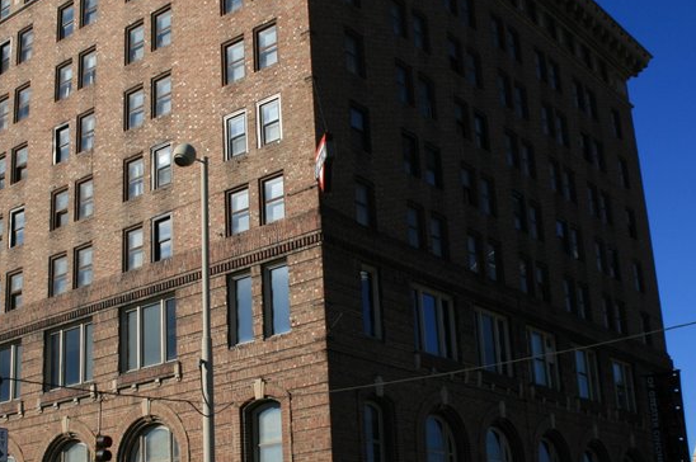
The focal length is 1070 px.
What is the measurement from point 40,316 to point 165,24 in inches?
511

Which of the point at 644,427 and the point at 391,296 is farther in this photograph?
the point at 644,427

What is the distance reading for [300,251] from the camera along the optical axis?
1376 inches

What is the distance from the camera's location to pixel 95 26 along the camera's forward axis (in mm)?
45808

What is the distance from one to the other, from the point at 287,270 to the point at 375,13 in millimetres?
11845

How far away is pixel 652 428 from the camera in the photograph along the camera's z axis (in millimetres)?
55040

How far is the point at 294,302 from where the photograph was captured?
114 ft

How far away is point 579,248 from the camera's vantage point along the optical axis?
2114 inches

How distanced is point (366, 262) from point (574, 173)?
21.7 metres

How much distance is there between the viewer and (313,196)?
35.2 meters

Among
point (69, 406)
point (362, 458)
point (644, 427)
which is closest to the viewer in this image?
point (362, 458)

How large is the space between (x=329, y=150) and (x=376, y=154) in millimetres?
5069

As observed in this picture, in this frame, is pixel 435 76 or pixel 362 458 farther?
pixel 435 76

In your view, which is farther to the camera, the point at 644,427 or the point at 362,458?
the point at 644,427

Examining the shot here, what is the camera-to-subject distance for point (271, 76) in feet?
125

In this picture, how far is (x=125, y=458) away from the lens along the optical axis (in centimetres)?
3814

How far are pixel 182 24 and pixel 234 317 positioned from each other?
1262cm

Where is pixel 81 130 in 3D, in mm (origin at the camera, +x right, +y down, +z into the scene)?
(-11311, -4312, 44947)

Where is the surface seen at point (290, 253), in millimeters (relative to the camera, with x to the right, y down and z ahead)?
(-1907, 733, 35222)

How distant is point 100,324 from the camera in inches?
1597

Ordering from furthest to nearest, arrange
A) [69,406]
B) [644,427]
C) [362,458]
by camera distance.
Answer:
1. [644,427]
2. [69,406]
3. [362,458]

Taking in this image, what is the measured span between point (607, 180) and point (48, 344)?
3128cm

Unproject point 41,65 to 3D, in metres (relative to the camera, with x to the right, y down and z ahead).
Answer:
(-13.85, -7.51, 47.71)
